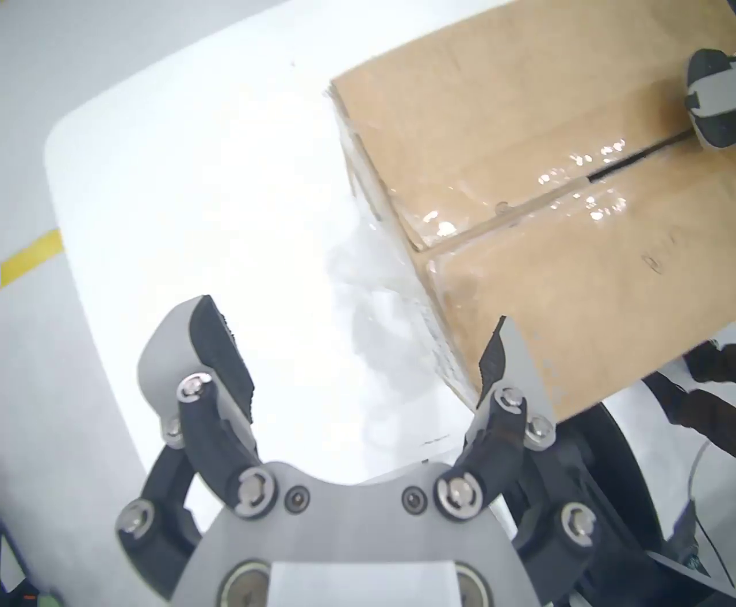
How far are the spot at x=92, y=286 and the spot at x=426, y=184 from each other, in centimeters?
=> 42.8 centimeters
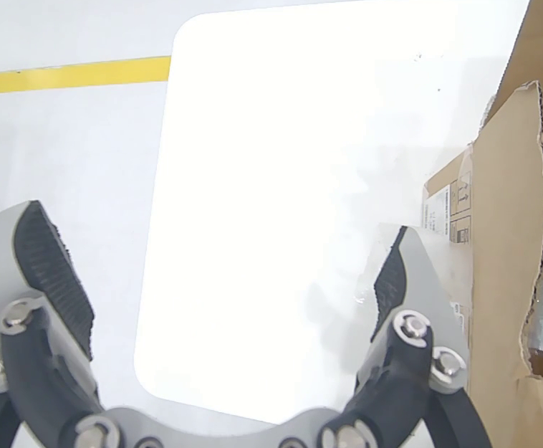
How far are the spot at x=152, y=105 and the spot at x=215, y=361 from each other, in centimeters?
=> 103.5 centimeters
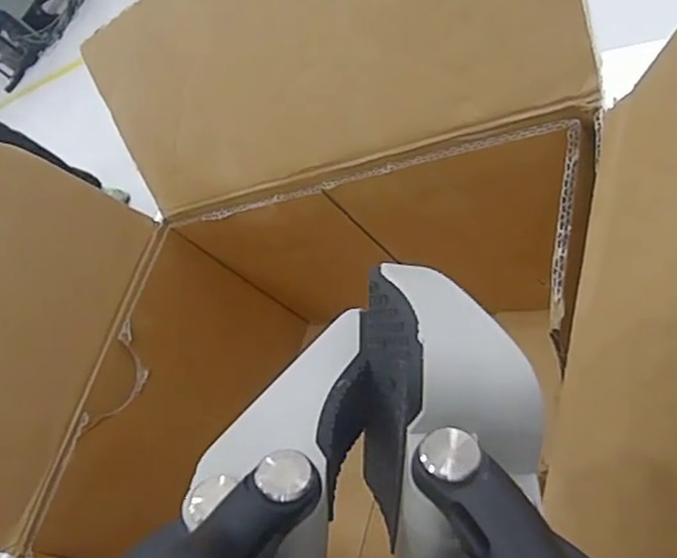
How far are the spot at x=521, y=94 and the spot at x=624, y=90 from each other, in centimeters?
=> 24.1 centimeters
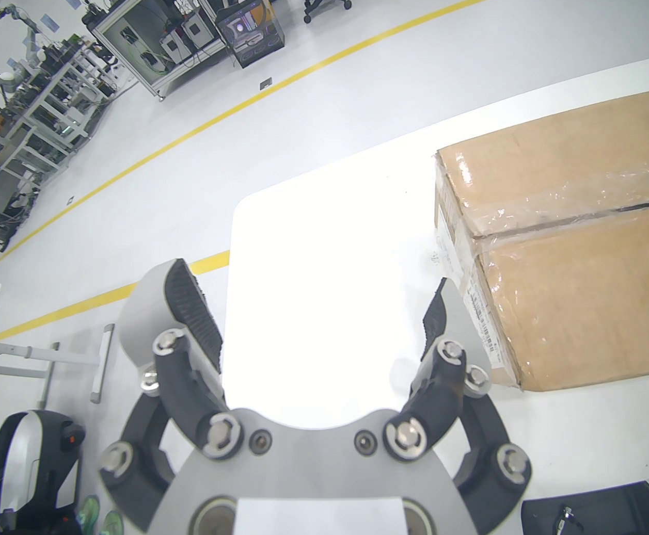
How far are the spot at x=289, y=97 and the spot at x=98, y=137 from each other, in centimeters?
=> 335.5 centimeters
